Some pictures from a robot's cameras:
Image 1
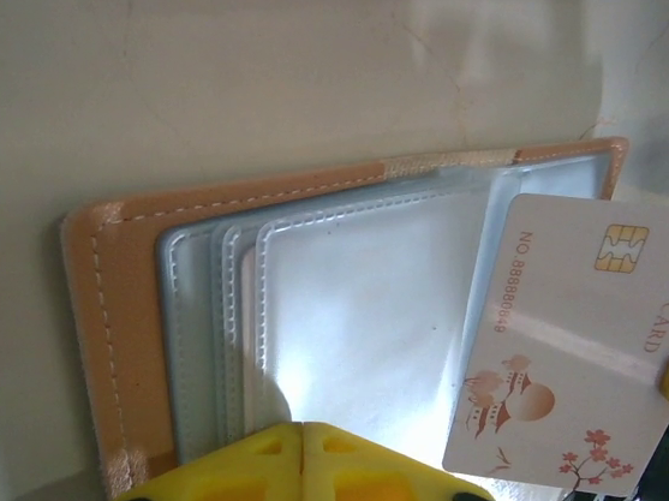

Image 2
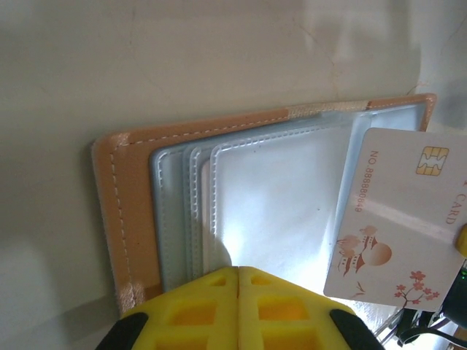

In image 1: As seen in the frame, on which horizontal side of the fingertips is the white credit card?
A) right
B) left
A) right
